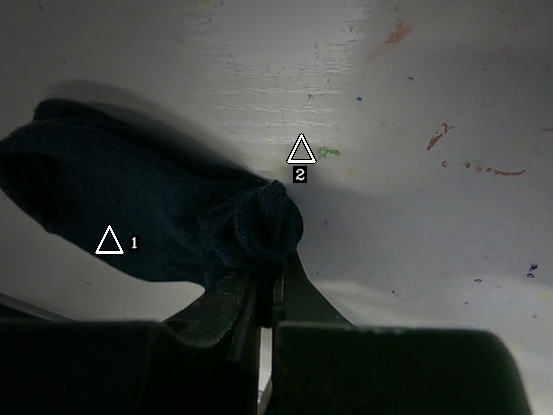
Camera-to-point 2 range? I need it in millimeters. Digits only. 119
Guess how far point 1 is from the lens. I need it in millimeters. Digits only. 180
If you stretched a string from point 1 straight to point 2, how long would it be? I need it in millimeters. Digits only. 106
